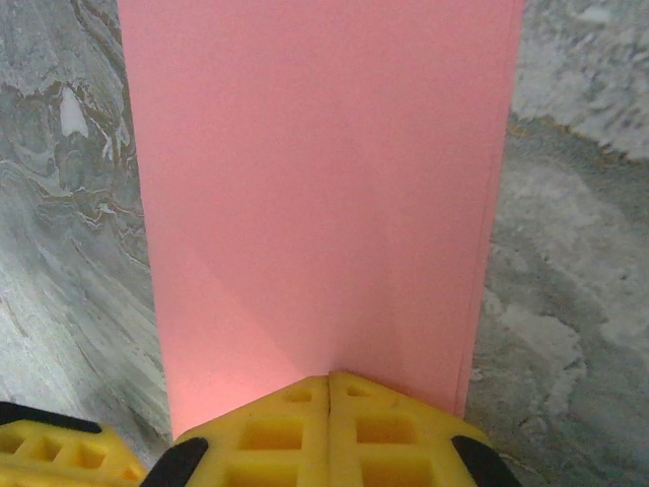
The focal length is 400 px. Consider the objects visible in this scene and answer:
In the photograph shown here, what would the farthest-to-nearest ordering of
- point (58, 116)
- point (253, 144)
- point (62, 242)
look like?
point (62, 242), point (58, 116), point (253, 144)

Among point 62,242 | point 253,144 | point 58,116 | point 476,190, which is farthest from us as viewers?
point 62,242

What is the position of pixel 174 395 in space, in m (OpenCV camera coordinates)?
(-0.055, 0.055, 0.143)

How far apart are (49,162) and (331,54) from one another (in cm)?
14.9

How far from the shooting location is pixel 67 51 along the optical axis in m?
0.14

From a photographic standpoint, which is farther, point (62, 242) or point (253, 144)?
point (62, 242)

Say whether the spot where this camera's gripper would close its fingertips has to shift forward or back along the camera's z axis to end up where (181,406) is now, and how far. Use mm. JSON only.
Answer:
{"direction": "forward", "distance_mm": 49}

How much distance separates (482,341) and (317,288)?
37 millimetres

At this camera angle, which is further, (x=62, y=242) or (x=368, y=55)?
(x=62, y=242)

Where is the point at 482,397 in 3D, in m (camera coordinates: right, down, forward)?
(0.029, 0.029, 0.073)

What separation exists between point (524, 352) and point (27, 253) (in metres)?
0.24

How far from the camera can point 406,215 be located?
0.07 meters

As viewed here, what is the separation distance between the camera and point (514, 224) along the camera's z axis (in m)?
0.06

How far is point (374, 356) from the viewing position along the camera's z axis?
0.280 feet

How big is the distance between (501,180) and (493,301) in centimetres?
2.1

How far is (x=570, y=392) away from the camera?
2.51 inches

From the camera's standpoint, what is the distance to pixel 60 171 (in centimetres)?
16.2

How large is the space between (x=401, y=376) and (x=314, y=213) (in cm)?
3.9

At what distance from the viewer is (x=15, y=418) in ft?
0.44

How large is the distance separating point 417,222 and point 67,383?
22.4 centimetres

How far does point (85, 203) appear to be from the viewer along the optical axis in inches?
6.06

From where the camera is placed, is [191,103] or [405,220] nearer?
[405,220]

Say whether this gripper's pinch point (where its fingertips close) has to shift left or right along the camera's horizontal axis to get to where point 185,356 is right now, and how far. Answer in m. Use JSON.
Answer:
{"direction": "left", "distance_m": 0.048}

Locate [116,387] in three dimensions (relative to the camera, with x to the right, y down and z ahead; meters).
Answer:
(-0.093, 0.063, 0.174)

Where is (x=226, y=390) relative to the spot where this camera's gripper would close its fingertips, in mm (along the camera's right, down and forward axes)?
(-32, 10, 28)

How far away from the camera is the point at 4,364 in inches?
11.32

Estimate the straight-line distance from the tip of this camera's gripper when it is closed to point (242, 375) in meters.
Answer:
0.03
